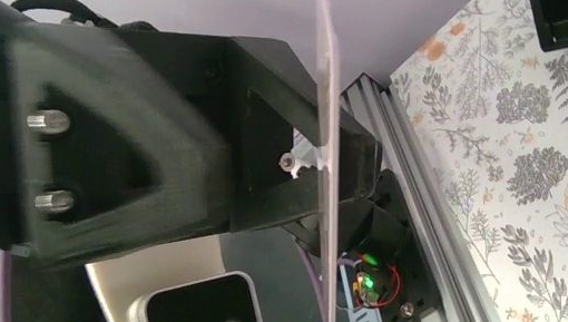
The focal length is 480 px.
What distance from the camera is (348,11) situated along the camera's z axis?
2.234 feet

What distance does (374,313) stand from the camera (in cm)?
51.3

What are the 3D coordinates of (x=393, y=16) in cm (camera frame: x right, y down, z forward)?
(16.0, -21.0, 69.1)

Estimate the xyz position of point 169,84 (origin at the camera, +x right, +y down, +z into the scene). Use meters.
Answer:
(-0.036, -0.024, 0.158)

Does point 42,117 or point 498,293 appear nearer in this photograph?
point 42,117

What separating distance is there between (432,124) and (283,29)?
257 millimetres

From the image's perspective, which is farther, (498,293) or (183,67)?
(498,293)

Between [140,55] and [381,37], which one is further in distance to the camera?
[381,37]

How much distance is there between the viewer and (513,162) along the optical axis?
46.7 centimetres

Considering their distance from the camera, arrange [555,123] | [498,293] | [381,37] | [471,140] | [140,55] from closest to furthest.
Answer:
1. [140,55]
2. [498,293]
3. [555,123]
4. [471,140]
5. [381,37]

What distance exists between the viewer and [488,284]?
0.43 meters

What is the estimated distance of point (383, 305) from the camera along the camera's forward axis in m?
0.50

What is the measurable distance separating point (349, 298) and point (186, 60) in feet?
1.46

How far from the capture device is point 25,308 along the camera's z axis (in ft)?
5.90

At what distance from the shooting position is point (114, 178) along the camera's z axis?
13.7 centimetres

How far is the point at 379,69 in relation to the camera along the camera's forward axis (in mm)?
750

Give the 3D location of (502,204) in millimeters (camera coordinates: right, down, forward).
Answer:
(217, 43, 455)

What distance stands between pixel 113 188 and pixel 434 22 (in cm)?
66.4

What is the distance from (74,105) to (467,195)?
445 millimetres

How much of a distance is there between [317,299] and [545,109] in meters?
0.34

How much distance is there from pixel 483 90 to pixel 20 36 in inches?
20.20

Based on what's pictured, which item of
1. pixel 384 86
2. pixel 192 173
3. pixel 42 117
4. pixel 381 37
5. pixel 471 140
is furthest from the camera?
pixel 384 86

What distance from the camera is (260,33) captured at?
0.69 meters
